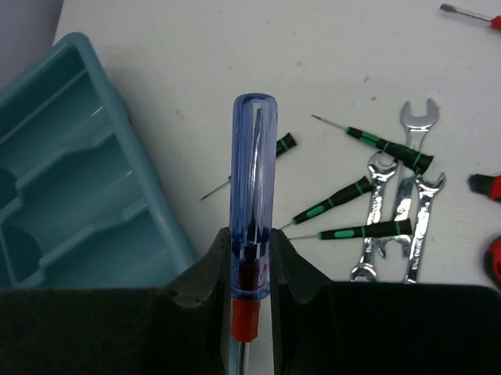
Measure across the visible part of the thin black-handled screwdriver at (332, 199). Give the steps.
True size ≈ 9.6 cm
Endpoints: (292, 219), (369, 182)
Size in pixels = √((369 - 292)² + (219 - 182)²) = 85 px
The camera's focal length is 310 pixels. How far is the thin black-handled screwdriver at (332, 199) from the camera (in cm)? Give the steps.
Distance from the camera = focal length × true size / size in pixels = 310 × 9.6 / 85 = 35.0 cm
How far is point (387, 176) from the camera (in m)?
0.35
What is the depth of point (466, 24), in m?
0.35
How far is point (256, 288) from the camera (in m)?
0.14
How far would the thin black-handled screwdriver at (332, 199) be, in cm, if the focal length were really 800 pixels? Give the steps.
Distance from the camera = focal length × true size / size in pixels = 800 × 9.6 / 85 = 90.4 cm
